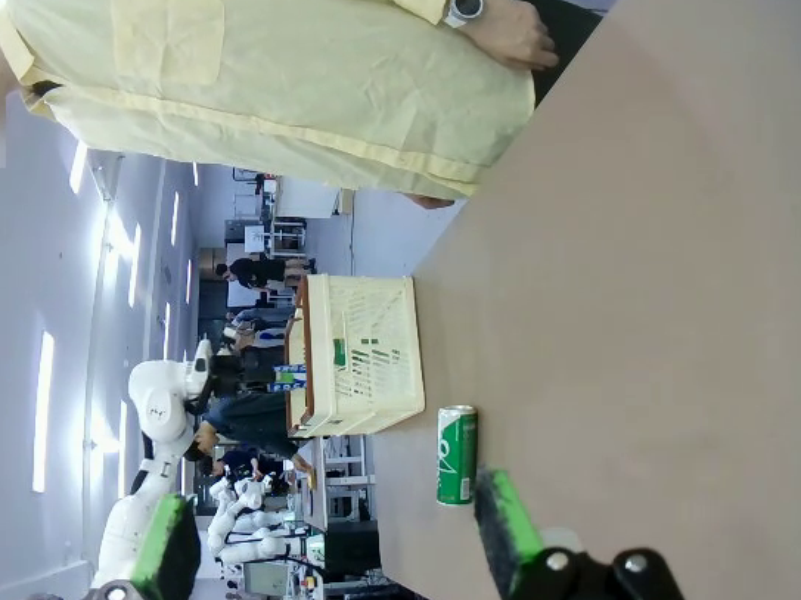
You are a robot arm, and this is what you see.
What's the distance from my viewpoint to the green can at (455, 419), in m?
0.656 m
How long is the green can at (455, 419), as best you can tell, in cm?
12.5 cm
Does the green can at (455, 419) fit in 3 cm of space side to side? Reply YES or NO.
NO
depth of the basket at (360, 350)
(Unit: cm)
82.6 cm
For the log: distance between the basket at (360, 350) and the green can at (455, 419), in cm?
22.1 cm
